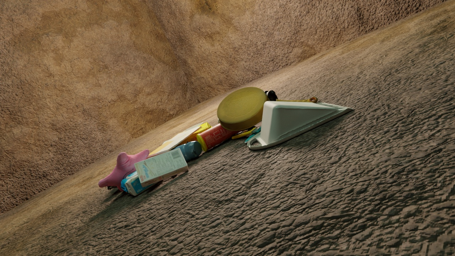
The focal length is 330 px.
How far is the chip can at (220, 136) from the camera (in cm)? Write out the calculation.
Edge pixels: (203, 150), (238, 131)
True size parallel to the image plane: about 15.1 cm
Size in pixels = sqrt((238 - 203)^2 + (150 - 131)^2) = 40 px
Distance from the camera = focal length * true size / size in pixels = 330 * 15.1 / 40 = 124.6 cm
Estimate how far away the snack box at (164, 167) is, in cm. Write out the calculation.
Edge pixels: (137, 175), (184, 158)
True size parallel to the image plane: about 16.2 cm
Size in pixels = sqrt((184 - 137)^2 + (175 - 158)^2) = 50 px
Distance from the camera = focal length * true size / size in pixels = 330 * 16.2 / 50 = 106.9 cm
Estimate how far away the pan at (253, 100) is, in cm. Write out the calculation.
Edge pixels: (229, 130), (314, 97)
True size parallel to the image plane: about 32.5 cm
Size in pixels = sqrt((314 - 229)^2 + (130 - 97)^2) = 91 px
Distance from the camera = focal length * true size / size in pixels = 330 * 32.5 / 91 = 117.9 cm
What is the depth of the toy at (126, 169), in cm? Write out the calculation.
Edge pixels: (99, 186), (149, 150)
True size parallel to the image plane: about 22.0 cm
Size in pixels = sqrt((149 - 99)^2 + (186 - 150)^2) = 62 px
Distance from the camera = focal length * true size / size in pixels = 330 * 22.0 / 62 = 117.1 cm
